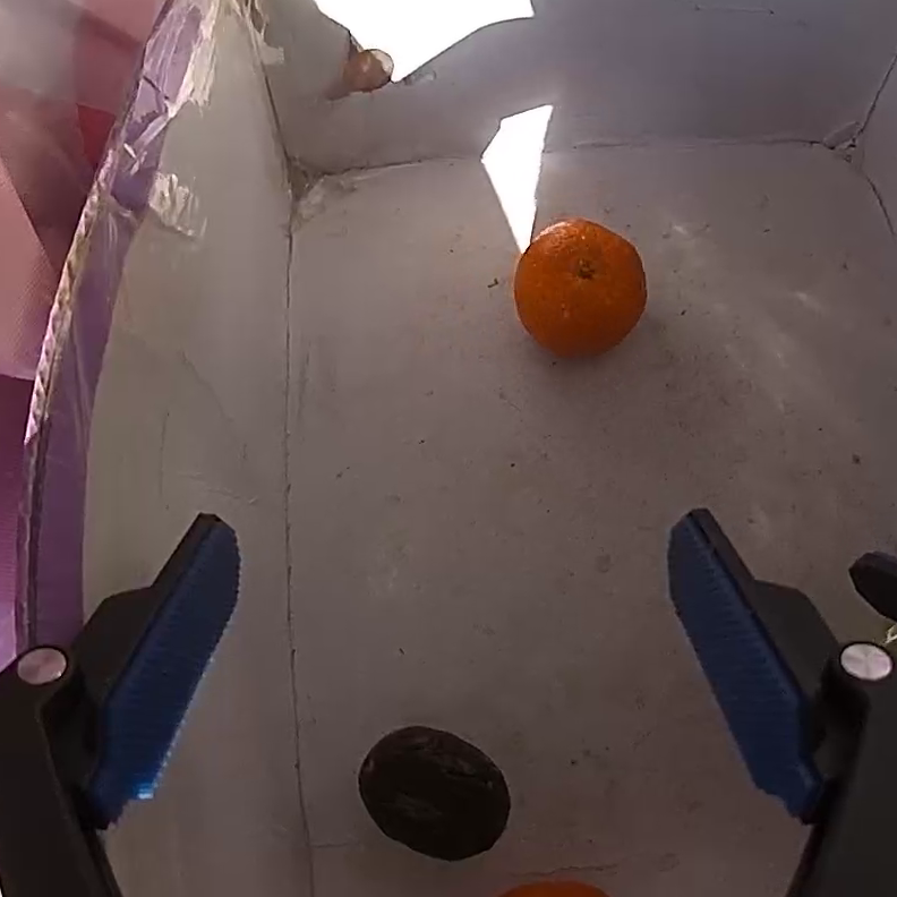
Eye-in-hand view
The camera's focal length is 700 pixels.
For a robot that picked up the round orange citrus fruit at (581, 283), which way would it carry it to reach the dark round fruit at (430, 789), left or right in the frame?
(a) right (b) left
b
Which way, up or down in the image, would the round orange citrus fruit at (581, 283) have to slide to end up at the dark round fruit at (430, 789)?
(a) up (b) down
b
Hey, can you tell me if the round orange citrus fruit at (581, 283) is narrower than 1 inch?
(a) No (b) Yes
a
